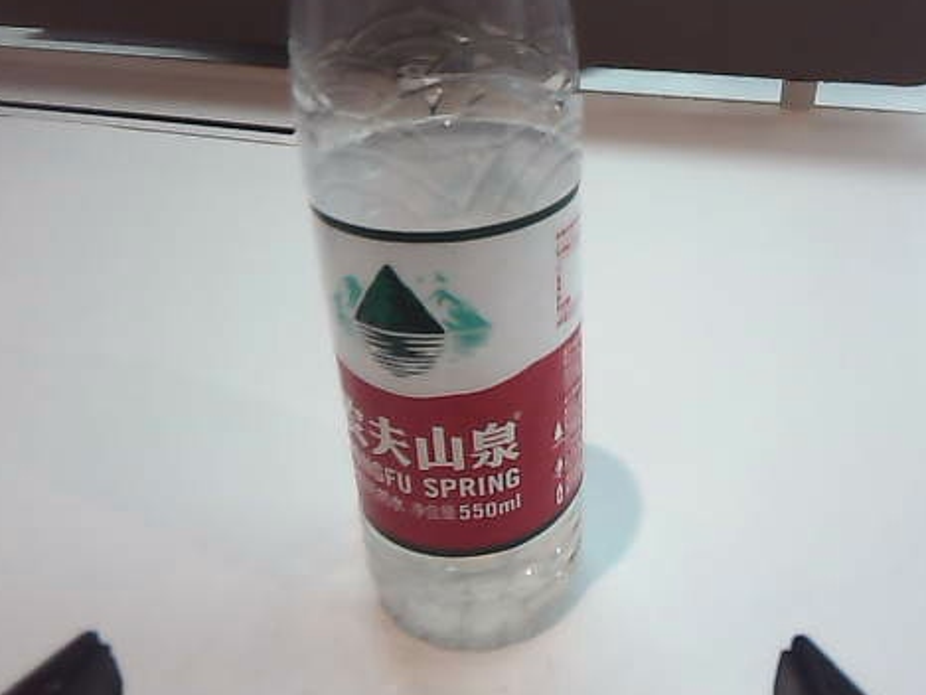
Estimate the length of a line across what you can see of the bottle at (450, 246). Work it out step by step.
Actual size ~ 5.7 cm
Endpoints: (318, 248), (576, 246)
Size in the image = sqrt((576 - 318)**2 + (248 - 246)**2) = 258 px
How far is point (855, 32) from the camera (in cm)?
57.5
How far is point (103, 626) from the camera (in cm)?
25.8
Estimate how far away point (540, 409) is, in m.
0.212
